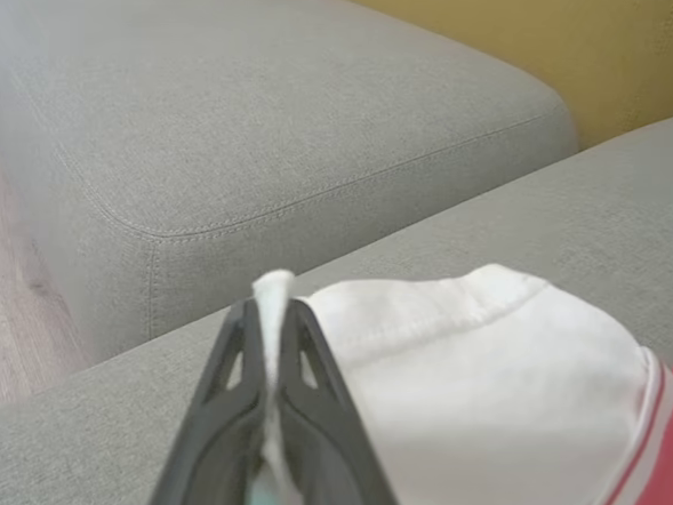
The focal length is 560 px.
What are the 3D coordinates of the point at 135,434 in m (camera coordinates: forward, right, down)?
(0.237, -0.089, 0.081)

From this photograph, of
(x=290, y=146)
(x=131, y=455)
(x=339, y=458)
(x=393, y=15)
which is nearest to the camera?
(x=339, y=458)

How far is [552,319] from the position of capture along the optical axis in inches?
6.02

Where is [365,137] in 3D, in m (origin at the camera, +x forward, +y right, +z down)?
(0.528, 0.025, -0.106)

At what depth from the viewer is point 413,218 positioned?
1.745ft

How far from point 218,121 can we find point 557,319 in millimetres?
419

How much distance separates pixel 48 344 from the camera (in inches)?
28.93

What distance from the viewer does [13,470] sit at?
0.723 feet

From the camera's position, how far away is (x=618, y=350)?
15.5cm

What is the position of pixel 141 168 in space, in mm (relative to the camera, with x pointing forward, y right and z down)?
(466, -168, -72)

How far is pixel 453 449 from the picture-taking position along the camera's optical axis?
0.415 ft

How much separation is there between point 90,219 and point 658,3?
616mm

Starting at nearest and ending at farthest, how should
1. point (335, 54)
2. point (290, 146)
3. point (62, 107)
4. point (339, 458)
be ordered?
point (339, 458)
point (290, 146)
point (62, 107)
point (335, 54)

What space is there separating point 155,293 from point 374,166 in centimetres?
22.3

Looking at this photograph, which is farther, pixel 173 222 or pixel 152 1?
pixel 152 1

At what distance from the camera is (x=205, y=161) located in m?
0.47

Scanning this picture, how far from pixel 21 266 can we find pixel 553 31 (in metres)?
0.84

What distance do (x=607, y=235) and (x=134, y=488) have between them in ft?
1.02

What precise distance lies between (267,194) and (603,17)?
0.46m

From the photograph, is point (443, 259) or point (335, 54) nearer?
point (443, 259)

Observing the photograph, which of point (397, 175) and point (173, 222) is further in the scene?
point (397, 175)

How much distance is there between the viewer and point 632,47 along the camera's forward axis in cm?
65.8

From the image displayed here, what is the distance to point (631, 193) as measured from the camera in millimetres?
422
